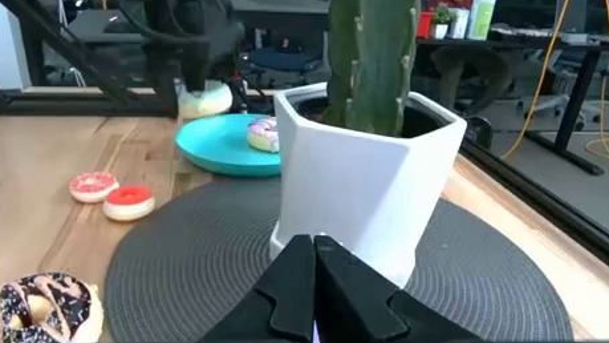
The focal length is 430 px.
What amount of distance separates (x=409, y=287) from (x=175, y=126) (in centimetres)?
47.1

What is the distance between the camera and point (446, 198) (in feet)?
1.691

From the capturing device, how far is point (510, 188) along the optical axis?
55.0 cm

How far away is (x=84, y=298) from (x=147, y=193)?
16.7 cm

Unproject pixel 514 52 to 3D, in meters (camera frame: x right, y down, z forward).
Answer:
(1.230, -0.700, 2.644)

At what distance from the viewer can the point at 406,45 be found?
287 millimetres

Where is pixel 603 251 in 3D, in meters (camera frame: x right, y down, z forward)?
(0.278, 0.075, 0.421)

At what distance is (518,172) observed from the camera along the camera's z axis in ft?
1.844

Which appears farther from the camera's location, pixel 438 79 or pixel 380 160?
pixel 438 79

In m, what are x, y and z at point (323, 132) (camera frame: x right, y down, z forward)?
(0.012, -0.026, 0.288)

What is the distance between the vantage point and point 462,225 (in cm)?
46.2

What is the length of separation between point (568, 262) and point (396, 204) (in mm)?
219

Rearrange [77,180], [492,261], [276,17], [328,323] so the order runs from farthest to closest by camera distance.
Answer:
[276,17] → [77,180] → [492,261] → [328,323]

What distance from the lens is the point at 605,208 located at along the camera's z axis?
7.140ft

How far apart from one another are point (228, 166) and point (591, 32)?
2948 millimetres

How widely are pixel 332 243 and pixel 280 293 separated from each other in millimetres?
31

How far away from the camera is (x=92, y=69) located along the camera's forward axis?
2.339 feet

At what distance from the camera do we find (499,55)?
102.33 inches

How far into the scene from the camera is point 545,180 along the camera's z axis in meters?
2.433

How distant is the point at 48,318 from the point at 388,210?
236mm

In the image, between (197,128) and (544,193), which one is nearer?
(544,193)

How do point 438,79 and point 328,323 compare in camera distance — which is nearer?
point 328,323

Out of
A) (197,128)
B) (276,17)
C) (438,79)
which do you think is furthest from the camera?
(438,79)
